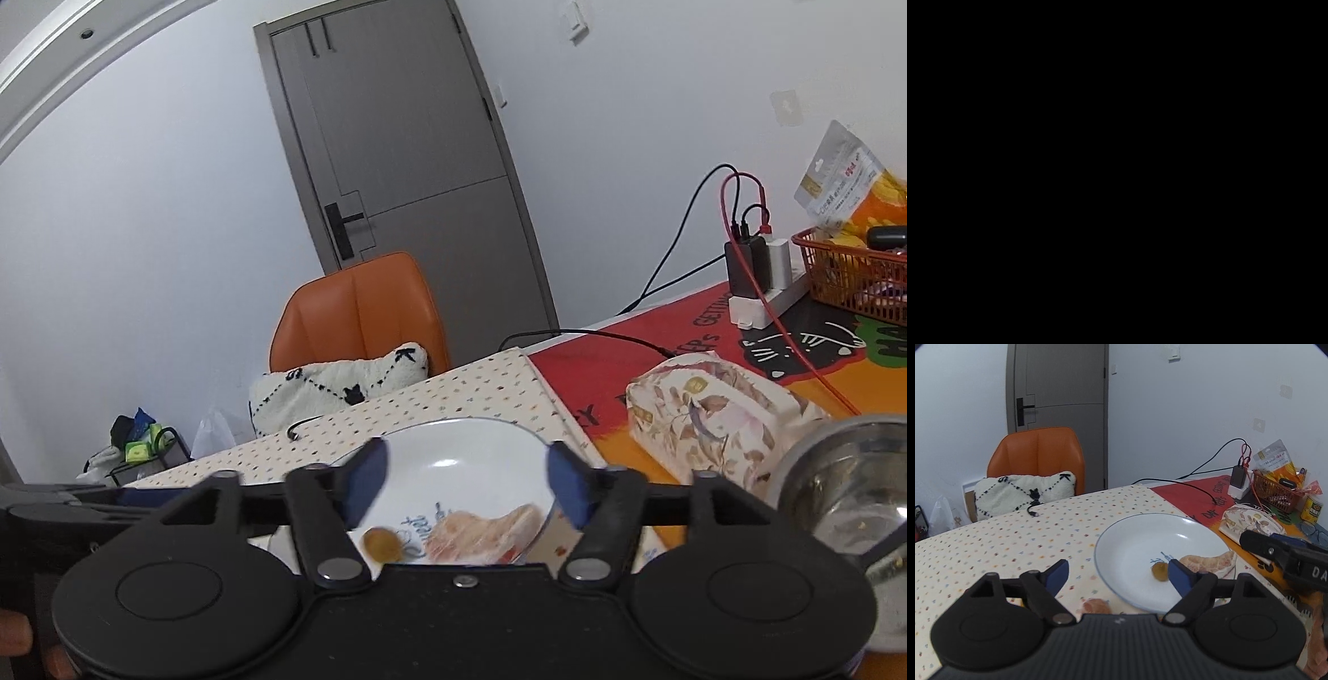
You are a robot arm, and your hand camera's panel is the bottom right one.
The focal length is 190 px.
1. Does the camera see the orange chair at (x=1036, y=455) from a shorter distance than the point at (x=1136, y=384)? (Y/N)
Y
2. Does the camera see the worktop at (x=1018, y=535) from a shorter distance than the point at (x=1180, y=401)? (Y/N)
Y
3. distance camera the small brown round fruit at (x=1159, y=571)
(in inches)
10.2 in
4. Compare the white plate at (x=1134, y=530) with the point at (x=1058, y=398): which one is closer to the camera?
the white plate at (x=1134, y=530)
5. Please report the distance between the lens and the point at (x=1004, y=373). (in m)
0.993 m
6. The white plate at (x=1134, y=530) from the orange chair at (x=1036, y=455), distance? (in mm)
720 mm
